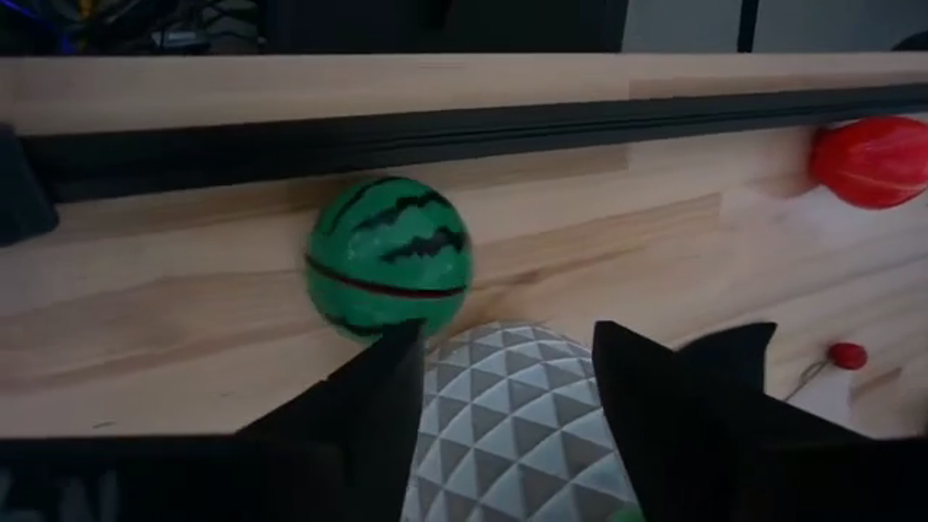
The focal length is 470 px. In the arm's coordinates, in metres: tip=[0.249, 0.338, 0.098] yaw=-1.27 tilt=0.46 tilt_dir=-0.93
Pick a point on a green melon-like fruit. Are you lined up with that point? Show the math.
Green melon-like fruit: pixel (387, 254)
Going straight down, the gripper lands at: (415, 283)
Error right in the picture ≈ -0.010 m
Error up in the picture ≈ 0.011 m
Picture right, in the arm's axes = (cos(yaw), sin(yaw)) = (cos(-1.27), sin(-1.27)) = (0.296, -0.955)
Picture up, in the arm's axes = (-sin(yaw), cos(yaw)) = (0.955, 0.296)
Move = error right × picture right + error up × picture up = -0.010 × (0.296, -0.955) + 0.011 × (0.955, 0.296) = (0.008, 0.013) m
New position = tip + move = (0.249, 0.338) + (0.008, 0.013) = (0.257, 0.351) m
Length of the move = √(0.008² + 0.013²) = 0.015 m
Lined up (within 0.02 m)? 0.015 < 0.02, so yes
